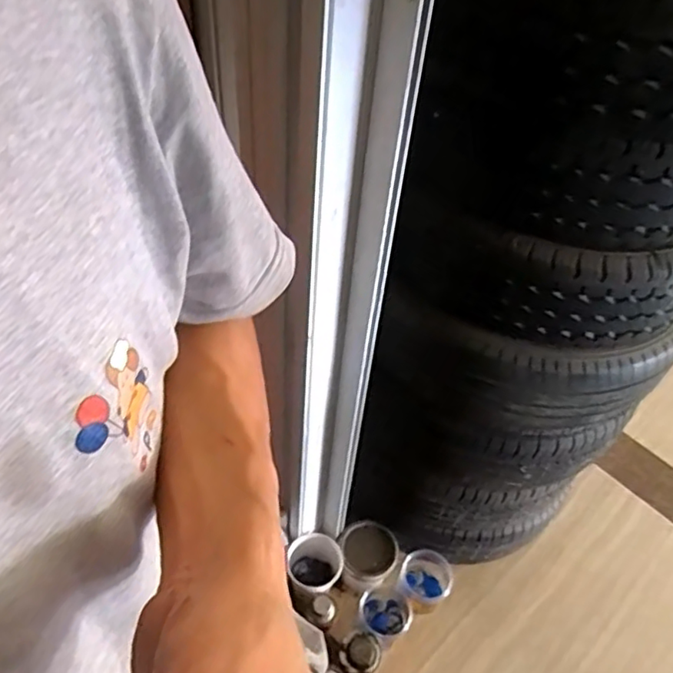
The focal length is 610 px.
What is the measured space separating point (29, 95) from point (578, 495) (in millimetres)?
1610

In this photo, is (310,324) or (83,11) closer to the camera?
(83,11)

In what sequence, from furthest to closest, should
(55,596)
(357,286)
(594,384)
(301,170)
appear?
(594,384) > (357,286) > (301,170) > (55,596)

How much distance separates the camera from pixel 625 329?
2.661 ft

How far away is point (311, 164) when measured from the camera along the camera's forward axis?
63.7 centimetres

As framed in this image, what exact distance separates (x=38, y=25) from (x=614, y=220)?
0.67 m

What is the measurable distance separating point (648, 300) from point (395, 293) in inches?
13.33

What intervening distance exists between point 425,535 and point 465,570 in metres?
0.17

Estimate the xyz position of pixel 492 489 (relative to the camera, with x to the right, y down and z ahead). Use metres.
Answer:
(0.280, 0.275, 1.089)

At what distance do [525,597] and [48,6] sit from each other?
58.14 inches

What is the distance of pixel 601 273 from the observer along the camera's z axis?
29.30 inches

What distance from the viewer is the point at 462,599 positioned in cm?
136.1

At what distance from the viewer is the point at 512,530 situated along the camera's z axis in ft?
4.23

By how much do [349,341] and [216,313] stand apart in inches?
20.50

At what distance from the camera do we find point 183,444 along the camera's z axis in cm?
30.6

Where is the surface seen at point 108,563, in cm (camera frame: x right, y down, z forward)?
(-10.3, 10.3, 27.5)

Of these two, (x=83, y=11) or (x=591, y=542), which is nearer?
(x=83, y=11)

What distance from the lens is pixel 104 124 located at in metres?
0.23

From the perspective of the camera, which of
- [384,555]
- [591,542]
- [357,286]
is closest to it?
[357,286]

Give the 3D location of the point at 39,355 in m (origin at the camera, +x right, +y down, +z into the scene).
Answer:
(-0.100, 0.006, 0.205)

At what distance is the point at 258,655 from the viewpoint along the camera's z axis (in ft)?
0.66

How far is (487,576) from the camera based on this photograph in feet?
4.58

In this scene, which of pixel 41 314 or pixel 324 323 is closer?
pixel 41 314
